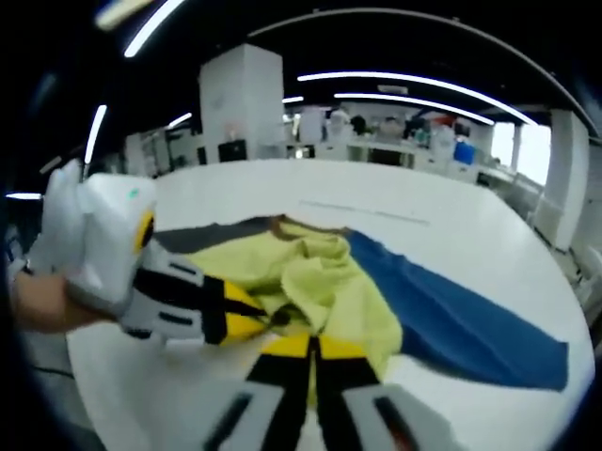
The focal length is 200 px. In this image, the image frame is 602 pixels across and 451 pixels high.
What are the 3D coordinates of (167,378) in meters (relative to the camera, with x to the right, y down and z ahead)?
(-0.136, 0.129, 0.117)

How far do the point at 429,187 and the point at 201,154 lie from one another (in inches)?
134.16

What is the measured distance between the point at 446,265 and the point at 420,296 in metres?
0.09

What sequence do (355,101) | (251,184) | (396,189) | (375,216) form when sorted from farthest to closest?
(355,101), (251,184), (396,189), (375,216)

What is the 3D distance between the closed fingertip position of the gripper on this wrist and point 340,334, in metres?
0.03

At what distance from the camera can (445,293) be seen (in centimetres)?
19.8

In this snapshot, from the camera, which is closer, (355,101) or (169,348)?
(169,348)

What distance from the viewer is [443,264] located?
246 millimetres

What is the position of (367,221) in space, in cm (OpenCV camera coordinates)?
(11.0, -4.2, 36.7)

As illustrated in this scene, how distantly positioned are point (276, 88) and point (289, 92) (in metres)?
2.88

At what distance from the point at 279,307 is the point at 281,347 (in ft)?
0.33

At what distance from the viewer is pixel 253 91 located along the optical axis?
2075 millimetres

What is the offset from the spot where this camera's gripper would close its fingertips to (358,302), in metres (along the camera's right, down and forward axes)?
(0.031, -0.004, 0.034)

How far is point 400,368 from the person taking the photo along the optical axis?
13.3 centimetres

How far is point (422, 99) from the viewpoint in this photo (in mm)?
4051

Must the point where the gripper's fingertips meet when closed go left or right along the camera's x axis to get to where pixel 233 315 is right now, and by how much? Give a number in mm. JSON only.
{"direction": "left", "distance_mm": 79}

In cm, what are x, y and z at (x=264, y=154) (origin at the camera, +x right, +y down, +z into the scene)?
(-66.7, -130.3, 263.8)

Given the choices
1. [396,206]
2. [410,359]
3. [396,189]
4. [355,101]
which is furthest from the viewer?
[355,101]

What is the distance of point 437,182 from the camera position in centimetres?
65.0

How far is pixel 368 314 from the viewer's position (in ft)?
0.52

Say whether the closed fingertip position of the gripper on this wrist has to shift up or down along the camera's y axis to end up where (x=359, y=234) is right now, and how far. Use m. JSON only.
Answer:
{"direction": "up", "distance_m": 0.069}

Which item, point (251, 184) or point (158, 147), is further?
point (158, 147)

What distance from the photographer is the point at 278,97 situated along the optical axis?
254.0cm

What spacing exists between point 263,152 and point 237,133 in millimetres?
497

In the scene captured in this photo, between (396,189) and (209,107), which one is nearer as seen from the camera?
(396,189)

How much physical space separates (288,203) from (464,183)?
2.695 ft

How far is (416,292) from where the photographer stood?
20.5cm
